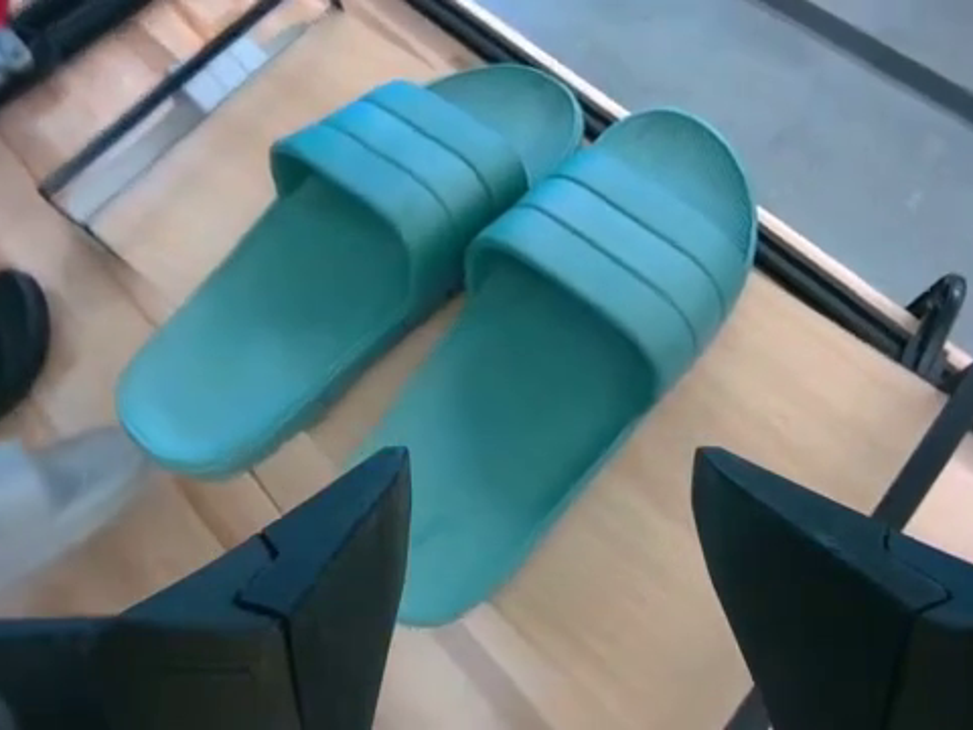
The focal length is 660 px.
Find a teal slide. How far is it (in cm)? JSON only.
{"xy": [416, 163], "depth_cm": 27.9}
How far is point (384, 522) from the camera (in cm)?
8.3
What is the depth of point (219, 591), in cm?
6.0
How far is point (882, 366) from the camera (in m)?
0.295
